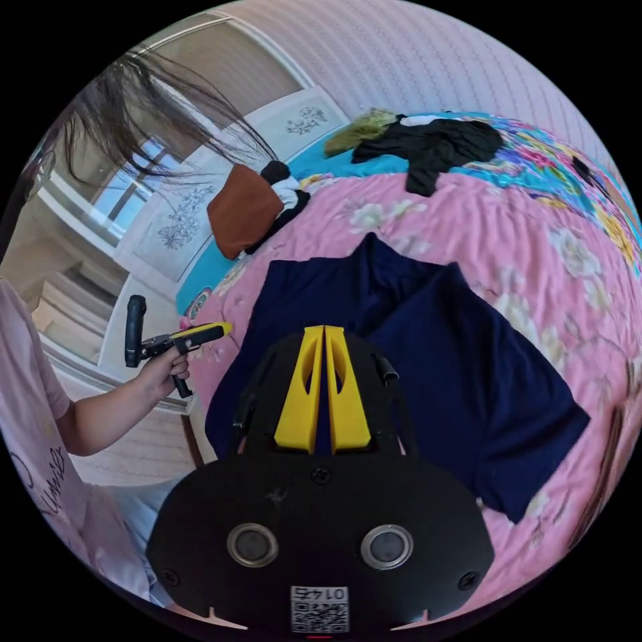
From the lens, pixel (467, 402) is about 15 cm away.
Pixel (372, 218) appears at a camera distance of 32 cm.
Pixel (372, 218) and pixel (217, 267) sit about 61 cm from each other.
From where the picture was taken, pixel (336, 175) is about 49 cm away.
